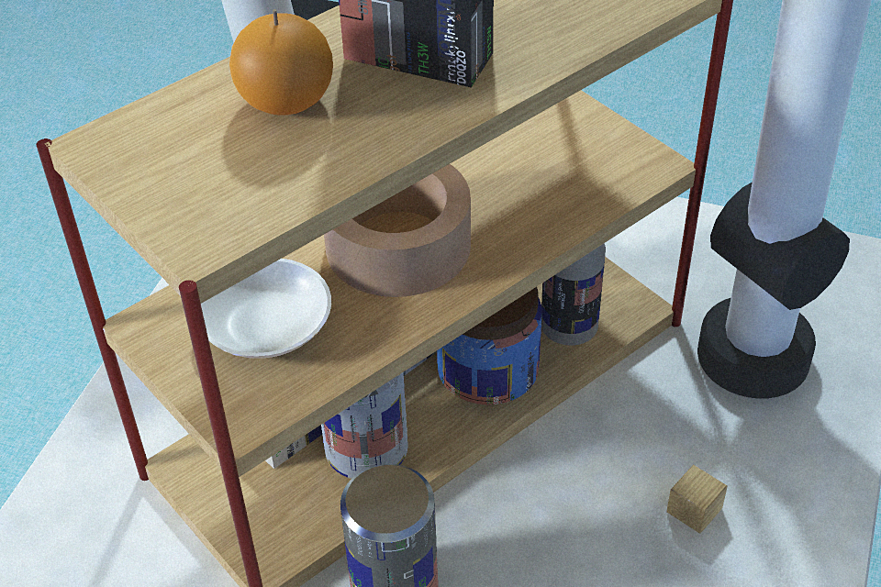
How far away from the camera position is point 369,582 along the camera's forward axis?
3.061 feet

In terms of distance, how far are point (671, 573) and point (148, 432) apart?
17.72 inches

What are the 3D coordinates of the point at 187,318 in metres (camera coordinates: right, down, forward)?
(-0.145, 0.014, 0.748)

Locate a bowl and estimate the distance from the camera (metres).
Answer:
(269, 311), 0.945 metres

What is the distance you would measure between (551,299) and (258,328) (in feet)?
0.954

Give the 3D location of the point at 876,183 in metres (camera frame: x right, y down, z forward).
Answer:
(0.834, -0.210, 2.494)

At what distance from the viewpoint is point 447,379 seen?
3.597 ft

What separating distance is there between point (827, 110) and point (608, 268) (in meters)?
0.333

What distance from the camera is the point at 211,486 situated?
1.047 m

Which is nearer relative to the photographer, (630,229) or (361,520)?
(361,520)

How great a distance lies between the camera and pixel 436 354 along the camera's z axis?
1141mm

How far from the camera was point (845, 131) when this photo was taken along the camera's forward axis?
2606 mm

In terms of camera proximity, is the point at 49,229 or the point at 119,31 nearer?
the point at 49,229

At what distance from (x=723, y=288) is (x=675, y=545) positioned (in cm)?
29.1

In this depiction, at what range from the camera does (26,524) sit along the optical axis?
1.047 m

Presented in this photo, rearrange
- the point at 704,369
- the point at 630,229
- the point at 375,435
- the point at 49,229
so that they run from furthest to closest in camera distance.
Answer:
the point at 49,229
the point at 630,229
the point at 704,369
the point at 375,435

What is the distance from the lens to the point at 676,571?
1.004 metres

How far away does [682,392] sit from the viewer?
1129mm
